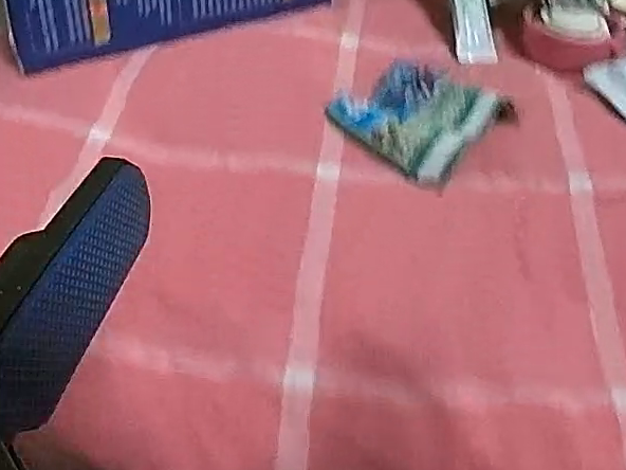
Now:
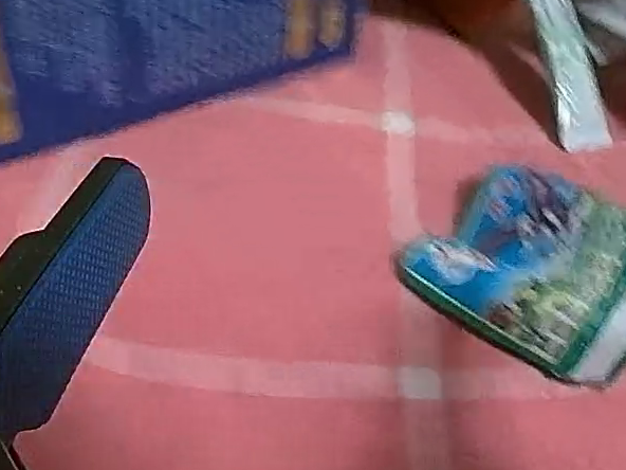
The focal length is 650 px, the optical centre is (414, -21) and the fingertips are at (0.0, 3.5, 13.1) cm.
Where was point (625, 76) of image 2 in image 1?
[517, 17]
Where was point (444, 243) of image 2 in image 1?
[356, 99]
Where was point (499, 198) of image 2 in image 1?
[397, 78]
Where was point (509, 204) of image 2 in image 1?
[402, 81]
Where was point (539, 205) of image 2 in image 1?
[418, 80]
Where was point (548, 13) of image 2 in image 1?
out of view
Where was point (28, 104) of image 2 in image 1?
[116, 21]
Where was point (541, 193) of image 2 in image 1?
[421, 74]
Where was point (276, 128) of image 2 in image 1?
[270, 42]
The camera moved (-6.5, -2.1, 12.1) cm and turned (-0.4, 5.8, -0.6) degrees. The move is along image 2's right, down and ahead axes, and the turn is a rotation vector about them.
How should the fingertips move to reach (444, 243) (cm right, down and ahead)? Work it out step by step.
Match in image 1: (356, 99)
Lens distortion: large, but it mostly cancels out here
Without the rotation = (356, 99) rotated by (0.4, -5.8, 0.6) degrees = (288, 95)
Disparity in x = 288 - 444 = -156 px
Pixels from centre = 288 - 414 = -126 px
Depth = (focal length * move right - pixels from centre * move ahead) / disparity = (650 * (-6.5) - (-126) * 12.1) / (-156) = (-4225 - (-1524.6)) / (-156) = -2700.4 / (-156) = 17.3 cm
Right of the camera ~ 0.9 cm
Down from the camera ~ 7.5 cm
Offset = (right, down, depth) - fingertips = (0.9, 7.5, 17.3) - (0.0, 3.5, 13.1) = (0.9, 4.0, 4.2) cm
Would the fingertips close on that exact spot? no
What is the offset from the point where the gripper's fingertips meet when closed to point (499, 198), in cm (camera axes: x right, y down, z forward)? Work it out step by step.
Match in image 1: (397, 78)
Lens distortion: small
Without the rotation = (397, 78) rotated by (0.4, -5.8, 0.6) degrees = (330, 74)
Disparity in x = 330 - 499 = -169 px
Pixels from centre = 330 - 414 = -84 px
Depth = (focal length * move right - pixels from centre * move ahead) / disparity = (650 * (-6.5) - (-84) * 12.1) / (-169) = (-4225 - (-1016.4)) / (-169) = -3208.6 / (-169) = 19.0 cm
Right of the camera ~ 2.6 cm
Down from the camera ~ 6.7 cm
Offset = (right, down, depth) - fingertips = (2.6, 6.7, 19.0) - (0.0, 3.5, 13.1) = (2.6, 3.2, 5.9) cm
Would the fingertips close on that exact spot? no
